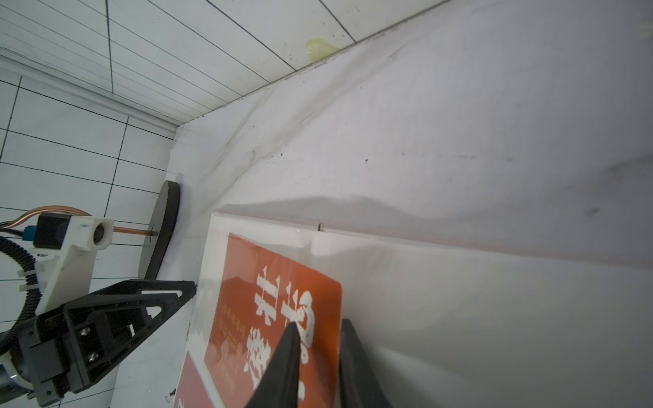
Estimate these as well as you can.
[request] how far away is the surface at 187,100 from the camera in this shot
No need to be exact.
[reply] Its depth is about 41 centimeters.
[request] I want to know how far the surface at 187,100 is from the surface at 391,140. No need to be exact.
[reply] Somewhere around 43 centimeters.
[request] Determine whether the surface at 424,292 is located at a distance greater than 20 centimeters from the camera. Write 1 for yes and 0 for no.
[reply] 0
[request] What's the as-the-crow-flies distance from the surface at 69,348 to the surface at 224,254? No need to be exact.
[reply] Estimated: 14 centimeters.
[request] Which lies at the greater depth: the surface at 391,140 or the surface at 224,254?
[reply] I'd go with the surface at 224,254.
